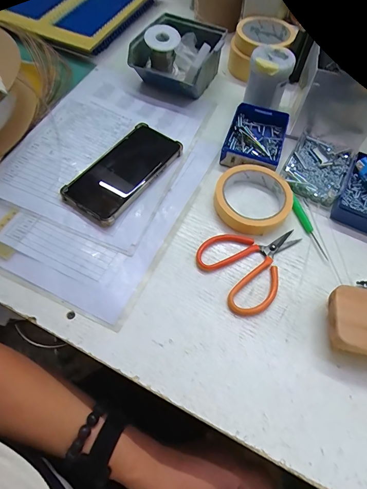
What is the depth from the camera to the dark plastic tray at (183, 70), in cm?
49.5
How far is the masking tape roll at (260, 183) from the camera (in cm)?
39.0
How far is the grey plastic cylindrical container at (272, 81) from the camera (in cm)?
46.4
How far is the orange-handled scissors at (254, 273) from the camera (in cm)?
35.8
